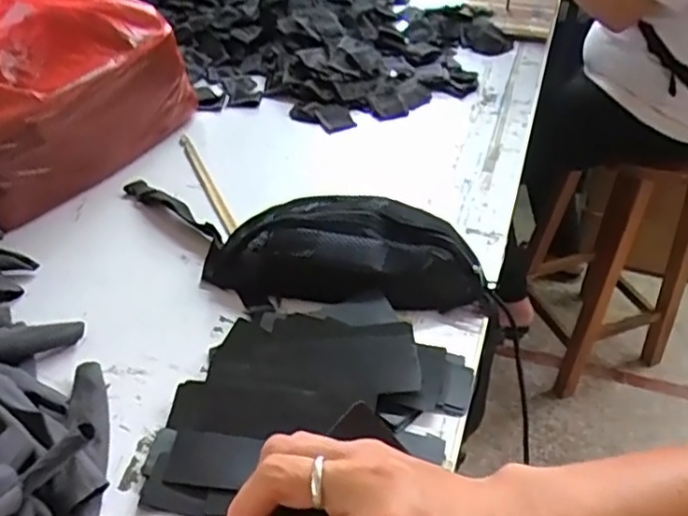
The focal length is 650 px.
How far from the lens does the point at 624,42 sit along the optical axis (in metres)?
1.096

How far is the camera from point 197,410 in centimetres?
57.7

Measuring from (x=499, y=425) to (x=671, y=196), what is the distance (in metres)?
0.651

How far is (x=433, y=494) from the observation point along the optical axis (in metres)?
0.277

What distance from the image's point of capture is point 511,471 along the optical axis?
32.0cm

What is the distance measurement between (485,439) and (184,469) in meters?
1.065

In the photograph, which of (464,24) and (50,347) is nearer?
(50,347)

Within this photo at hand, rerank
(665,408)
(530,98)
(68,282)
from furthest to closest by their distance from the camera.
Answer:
(665,408), (530,98), (68,282)

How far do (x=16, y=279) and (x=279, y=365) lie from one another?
0.328 metres

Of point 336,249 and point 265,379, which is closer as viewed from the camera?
point 265,379

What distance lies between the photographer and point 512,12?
125.7 centimetres

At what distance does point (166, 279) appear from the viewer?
2.401ft

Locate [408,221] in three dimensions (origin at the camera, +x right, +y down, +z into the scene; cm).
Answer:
(6.9, -3.9, 69.7)

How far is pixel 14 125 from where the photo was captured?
70.3cm

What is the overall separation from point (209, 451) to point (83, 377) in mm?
149

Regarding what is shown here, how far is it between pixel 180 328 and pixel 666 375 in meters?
1.356

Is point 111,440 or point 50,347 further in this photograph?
point 50,347

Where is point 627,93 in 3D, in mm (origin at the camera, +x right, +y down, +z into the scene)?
(488, -282, 1125)

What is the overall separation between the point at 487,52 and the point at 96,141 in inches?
26.54

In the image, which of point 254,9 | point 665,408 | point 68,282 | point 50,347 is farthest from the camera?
point 665,408

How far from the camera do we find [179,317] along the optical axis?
69.0 cm

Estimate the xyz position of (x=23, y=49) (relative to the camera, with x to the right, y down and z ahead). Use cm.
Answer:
(-38.6, -25.2, 78.9)

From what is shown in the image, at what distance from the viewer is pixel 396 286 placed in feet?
2.235
